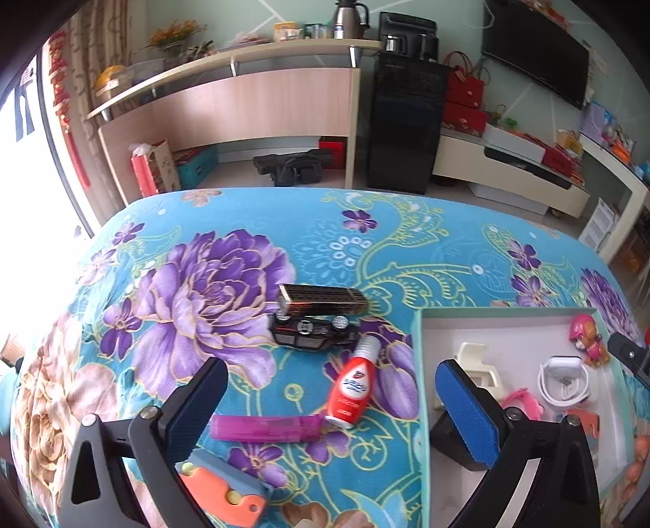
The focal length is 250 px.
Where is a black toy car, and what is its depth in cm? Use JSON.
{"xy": [315, 334], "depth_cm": 18.4}
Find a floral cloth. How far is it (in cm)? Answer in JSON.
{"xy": [181, 275], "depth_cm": 24.8}
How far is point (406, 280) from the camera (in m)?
0.248
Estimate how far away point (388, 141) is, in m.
1.010
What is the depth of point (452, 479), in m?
0.125
